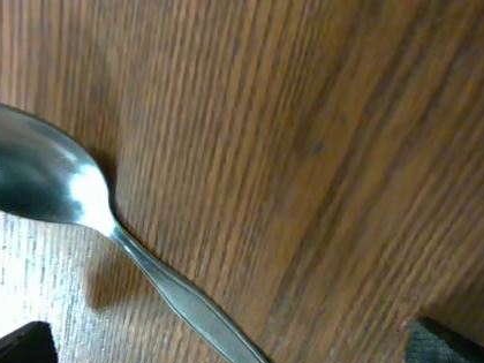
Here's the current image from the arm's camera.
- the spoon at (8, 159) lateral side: Left.
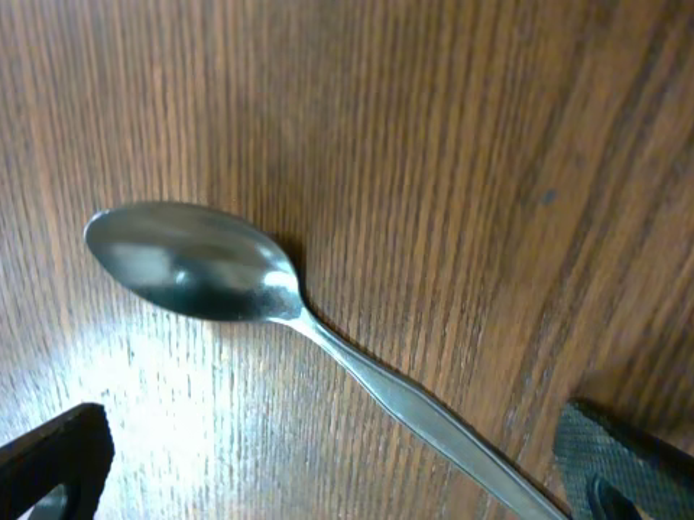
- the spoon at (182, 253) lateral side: Left.
